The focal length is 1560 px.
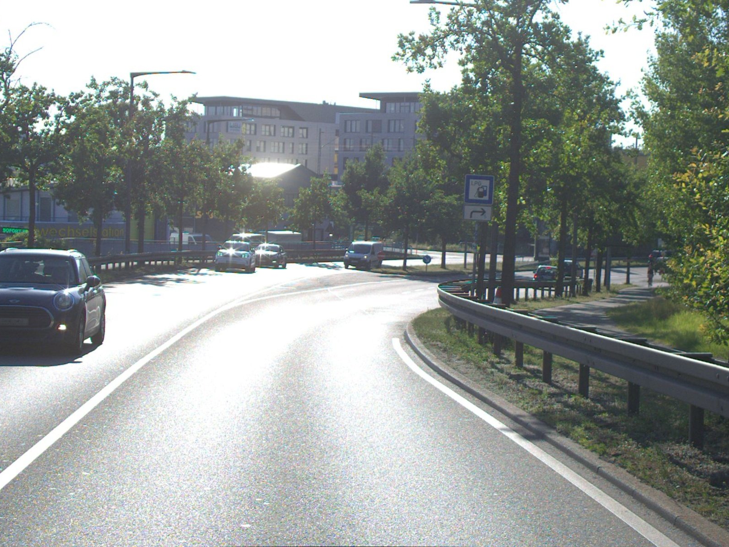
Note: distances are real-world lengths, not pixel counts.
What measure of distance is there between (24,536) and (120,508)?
1001mm

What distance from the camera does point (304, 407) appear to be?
586 inches

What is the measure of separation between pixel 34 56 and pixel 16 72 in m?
0.65

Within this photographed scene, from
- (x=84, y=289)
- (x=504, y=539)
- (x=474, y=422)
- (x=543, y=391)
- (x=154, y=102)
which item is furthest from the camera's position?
(x=154, y=102)

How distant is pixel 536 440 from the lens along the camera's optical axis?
12.6 metres

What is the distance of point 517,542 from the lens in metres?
8.21

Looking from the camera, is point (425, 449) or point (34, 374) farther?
point (34, 374)

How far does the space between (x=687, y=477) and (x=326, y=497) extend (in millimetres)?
2315

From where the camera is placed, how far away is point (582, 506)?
9.50 m

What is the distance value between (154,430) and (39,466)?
6.94ft

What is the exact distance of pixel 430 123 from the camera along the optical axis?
3603 cm

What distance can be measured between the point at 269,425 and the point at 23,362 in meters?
6.85

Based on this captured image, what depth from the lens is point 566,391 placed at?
16.4 m

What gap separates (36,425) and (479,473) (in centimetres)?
421

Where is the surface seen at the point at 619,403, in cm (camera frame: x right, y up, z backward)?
(243, -123, -1488)

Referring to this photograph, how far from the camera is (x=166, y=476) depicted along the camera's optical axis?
10464mm

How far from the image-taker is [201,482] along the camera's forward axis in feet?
33.5

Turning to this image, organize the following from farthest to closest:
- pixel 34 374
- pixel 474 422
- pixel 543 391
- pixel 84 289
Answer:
1. pixel 84 289
2. pixel 34 374
3. pixel 543 391
4. pixel 474 422

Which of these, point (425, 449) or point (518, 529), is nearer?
point (518, 529)

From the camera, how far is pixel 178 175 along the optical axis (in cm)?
7212

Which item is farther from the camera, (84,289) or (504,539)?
(84,289)

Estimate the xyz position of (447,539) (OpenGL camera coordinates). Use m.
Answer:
(0.44, -1.40, -8.27)

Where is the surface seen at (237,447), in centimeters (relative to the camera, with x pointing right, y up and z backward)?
(-96, -131, -1176)
